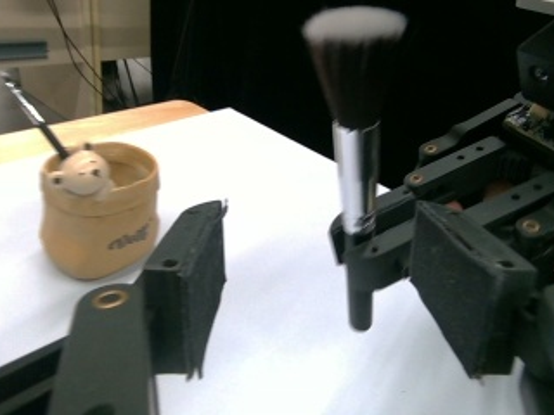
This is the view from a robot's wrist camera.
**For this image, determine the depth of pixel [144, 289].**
Roughly 75 millimetres from the viewpoint.

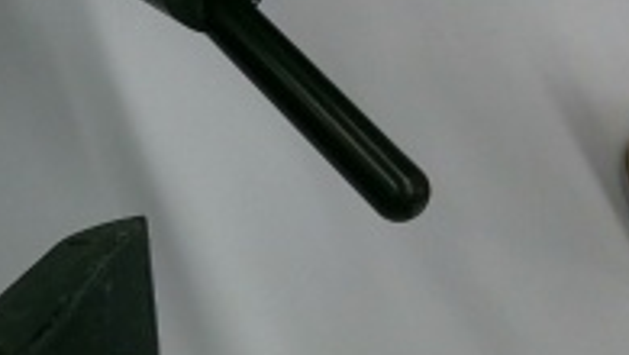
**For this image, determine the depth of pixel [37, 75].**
Roughly 237 millimetres from the viewpoint.

